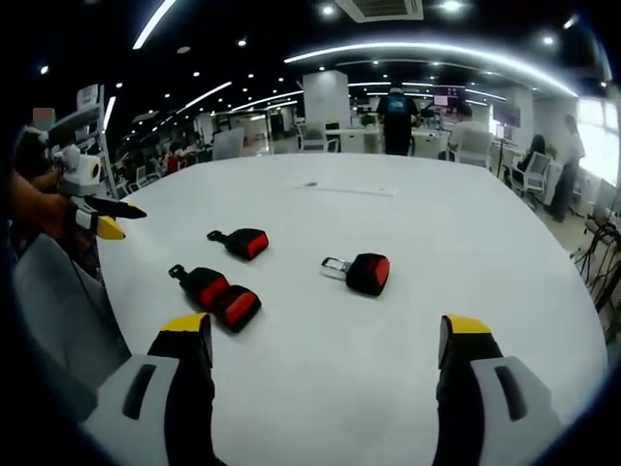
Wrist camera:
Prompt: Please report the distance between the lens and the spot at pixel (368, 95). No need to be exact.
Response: approx. 4.8 meters

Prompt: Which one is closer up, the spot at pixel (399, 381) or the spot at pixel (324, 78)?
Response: the spot at pixel (399, 381)

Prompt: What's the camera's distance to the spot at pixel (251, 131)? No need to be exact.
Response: approx. 5.7 meters

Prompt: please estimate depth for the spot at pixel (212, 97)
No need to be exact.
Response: approx. 5.0 meters

